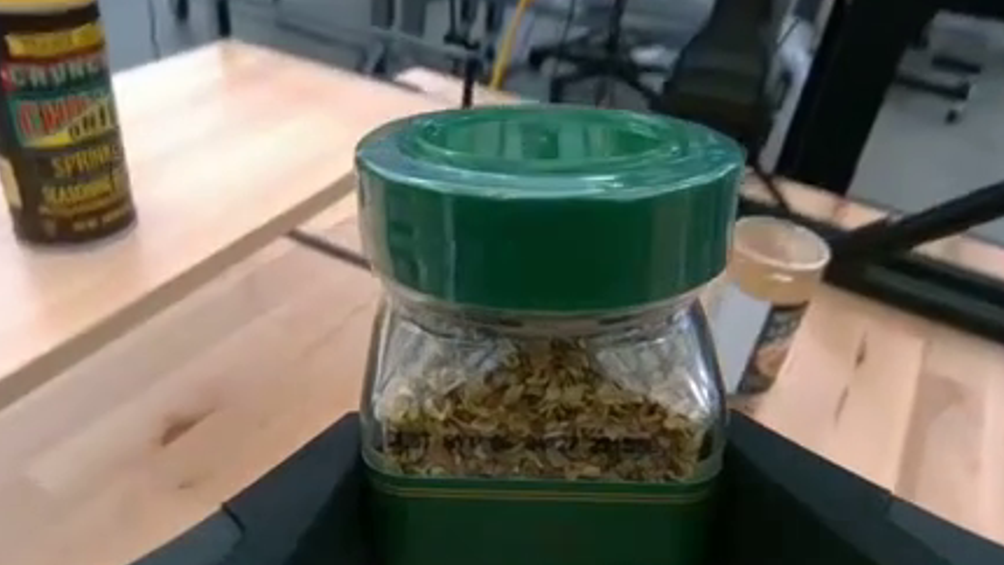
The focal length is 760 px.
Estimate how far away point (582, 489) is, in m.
0.080
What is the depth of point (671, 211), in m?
0.071
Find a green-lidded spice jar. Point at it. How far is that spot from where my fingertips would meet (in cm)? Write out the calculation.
Where the fingertips would meet: pixel (522, 446), depth ≈ 11.0 cm
Green-lidded spice jar: pixel (545, 328), depth ≈ 7.5 cm
Ahead = object depth - fingertip depth = 7.5 - 11.0 = -3.5 cm
Right of the fingertips ≈ -0.1 cm
Down from the fingertips ≈ -1.8 cm
Total distance = √(ahead² + right² + down²) = √((-3.5)² + (-0.1)² + (-1.8)²) = 3.9 cm
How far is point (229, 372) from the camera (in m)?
0.480
